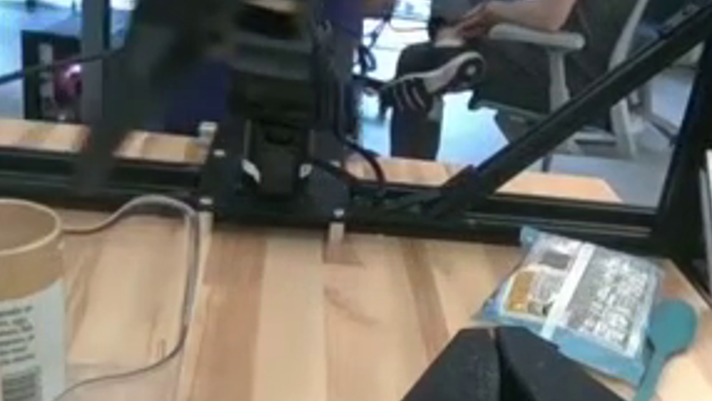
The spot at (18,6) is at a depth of 419.7 cm.
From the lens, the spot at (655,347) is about 56.0 cm away.
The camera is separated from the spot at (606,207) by 75.7 cm.
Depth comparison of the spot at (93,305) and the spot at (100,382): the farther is the spot at (93,305).
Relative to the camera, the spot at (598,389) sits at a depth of 8.2 cm.
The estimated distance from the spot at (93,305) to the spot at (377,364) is 19.3 cm.
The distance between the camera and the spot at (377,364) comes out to 52.2 cm.
